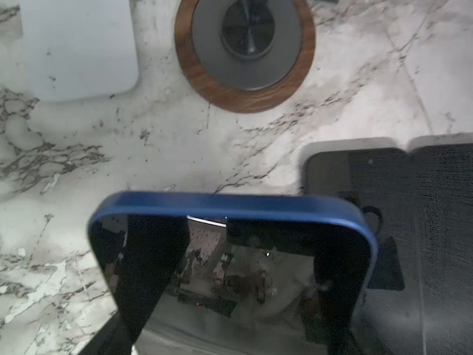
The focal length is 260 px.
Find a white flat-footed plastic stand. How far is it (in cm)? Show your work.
Location: (76, 16)
Edge pixels: (22, 28), (130, 12)
Span in pixels = √((130 − 22)² + (28 − 12)²) = 109 px
Actual span ≈ 6.6 cm
Depth = focal length × actual span ÷ span in pixels = 260 × 6.6 ÷ 109 = 15.7 cm
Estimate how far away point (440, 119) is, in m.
0.18
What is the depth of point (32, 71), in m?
0.16
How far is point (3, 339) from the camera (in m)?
0.16
